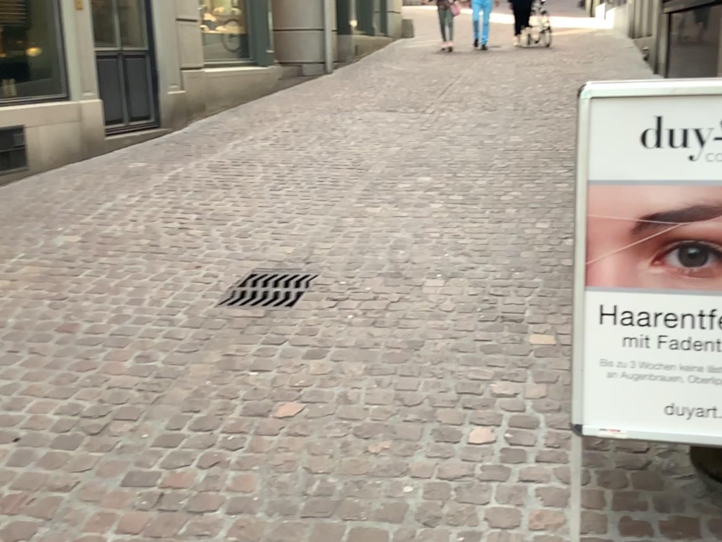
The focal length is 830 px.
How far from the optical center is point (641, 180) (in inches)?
79.9

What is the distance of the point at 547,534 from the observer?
2.17 meters

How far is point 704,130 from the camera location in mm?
1986

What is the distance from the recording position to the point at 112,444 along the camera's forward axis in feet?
9.12

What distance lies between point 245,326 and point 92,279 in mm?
1108

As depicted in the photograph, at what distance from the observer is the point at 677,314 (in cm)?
201

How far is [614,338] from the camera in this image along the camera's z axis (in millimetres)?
2061

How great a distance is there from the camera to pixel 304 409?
2919 mm

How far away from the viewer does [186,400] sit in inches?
119

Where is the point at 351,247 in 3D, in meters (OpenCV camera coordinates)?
(-0.05, -0.13, 4.62)

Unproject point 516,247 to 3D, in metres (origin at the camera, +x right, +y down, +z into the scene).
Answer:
(0.83, -0.12, 4.43)

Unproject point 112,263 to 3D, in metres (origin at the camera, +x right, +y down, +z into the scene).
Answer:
(-1.34, -0.04, 4.55)

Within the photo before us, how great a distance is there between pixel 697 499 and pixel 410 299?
70.6 inches

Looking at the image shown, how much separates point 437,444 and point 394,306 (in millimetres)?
1189

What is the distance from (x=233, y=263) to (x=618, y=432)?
109 inches

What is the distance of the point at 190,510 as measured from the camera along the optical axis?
2410mm
